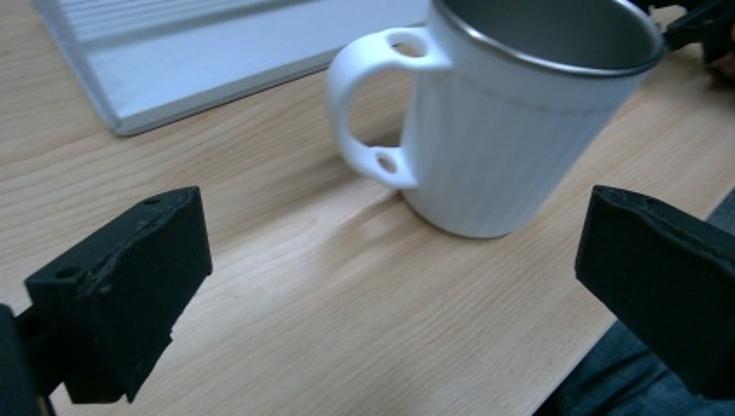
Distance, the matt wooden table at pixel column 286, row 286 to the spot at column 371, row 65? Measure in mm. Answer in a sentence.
I get 105 millimeters.
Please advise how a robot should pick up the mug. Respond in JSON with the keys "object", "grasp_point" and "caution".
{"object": "mug", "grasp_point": "handle", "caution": "Keep it level in case it contains liquid."}
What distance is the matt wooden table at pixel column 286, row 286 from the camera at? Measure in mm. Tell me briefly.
Maybe 177 millimeters.
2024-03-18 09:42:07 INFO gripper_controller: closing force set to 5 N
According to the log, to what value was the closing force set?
The closing force was set to 5 N.
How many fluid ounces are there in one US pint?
There are 16 US fluid ounces in one US pint.
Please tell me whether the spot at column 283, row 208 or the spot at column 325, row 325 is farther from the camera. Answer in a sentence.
That's the spot at column 283, row 208.
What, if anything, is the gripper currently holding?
Nothing
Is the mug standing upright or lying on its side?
The mug is standing upright.
